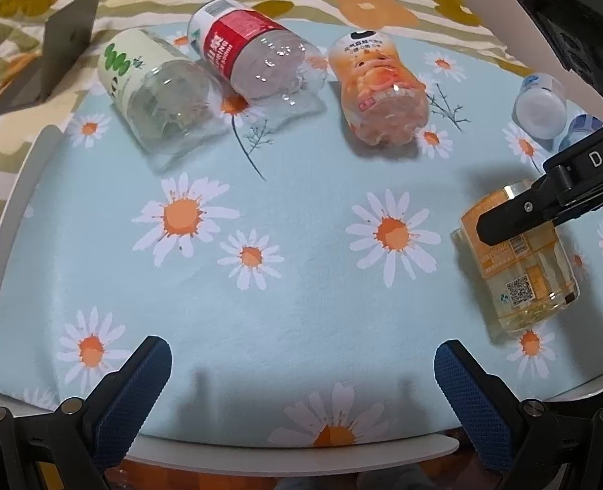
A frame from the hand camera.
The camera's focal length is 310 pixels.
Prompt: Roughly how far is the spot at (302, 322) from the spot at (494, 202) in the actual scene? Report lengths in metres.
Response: 0.132 metres.

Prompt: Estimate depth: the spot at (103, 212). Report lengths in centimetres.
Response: 17.8 centimetres.

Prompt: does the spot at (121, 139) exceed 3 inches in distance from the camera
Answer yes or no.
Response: Yes.

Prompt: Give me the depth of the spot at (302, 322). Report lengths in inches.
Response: 6.5 inches.

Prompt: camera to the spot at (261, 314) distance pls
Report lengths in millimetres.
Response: 165 millimetres.

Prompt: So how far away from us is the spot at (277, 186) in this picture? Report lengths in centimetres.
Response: 19.8 centimetres.

